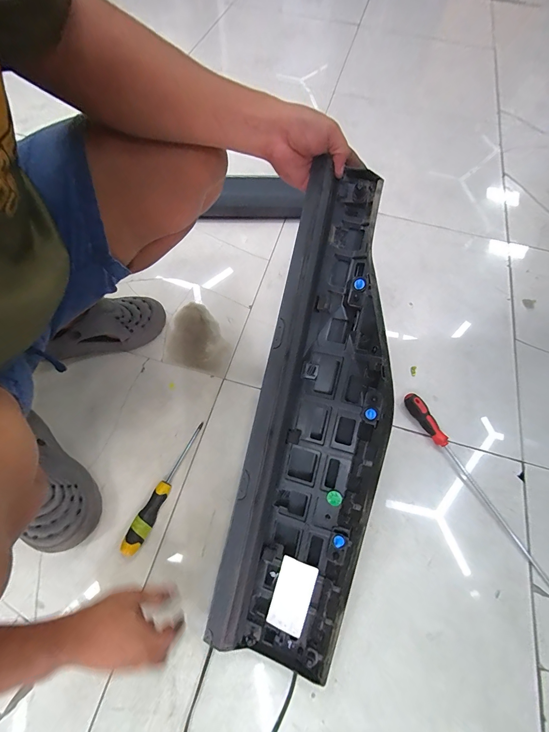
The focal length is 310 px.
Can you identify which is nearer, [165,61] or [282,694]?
[165,61]

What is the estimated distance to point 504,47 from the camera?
153.5 centimetres

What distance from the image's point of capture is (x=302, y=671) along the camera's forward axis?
0.424 meters

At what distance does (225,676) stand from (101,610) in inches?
8.99

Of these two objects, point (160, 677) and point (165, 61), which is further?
point (160, 677)

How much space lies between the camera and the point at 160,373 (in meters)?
0.649

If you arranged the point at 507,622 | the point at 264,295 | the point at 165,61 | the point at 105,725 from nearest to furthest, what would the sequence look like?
the point at 165,61 → the point at 105,725 → the point at 507,622 → the point at 264,295

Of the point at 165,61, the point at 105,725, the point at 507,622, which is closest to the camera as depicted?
the point at 165,61

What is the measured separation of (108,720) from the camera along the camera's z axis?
425 mm

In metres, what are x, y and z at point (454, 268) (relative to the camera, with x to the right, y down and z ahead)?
(0.453, -0.245, 0.787)

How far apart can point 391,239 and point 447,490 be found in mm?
625

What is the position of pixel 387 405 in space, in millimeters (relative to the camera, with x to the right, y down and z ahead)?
(147, 52, 407)

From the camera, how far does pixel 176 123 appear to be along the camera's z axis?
0.354 metres

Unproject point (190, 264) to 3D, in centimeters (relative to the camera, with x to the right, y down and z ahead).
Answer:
(-21.2, -25.4, 78.2)

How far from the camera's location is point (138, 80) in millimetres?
324

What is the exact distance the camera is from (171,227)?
1.435 feet

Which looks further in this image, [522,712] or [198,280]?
[198,280]

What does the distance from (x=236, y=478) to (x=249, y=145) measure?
19.82 inches

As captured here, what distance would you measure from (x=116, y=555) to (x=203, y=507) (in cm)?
14.9

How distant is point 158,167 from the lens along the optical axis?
381 millimetres

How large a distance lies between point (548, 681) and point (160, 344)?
0.859 m

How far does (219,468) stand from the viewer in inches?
22.37

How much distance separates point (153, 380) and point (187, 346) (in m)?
0.101
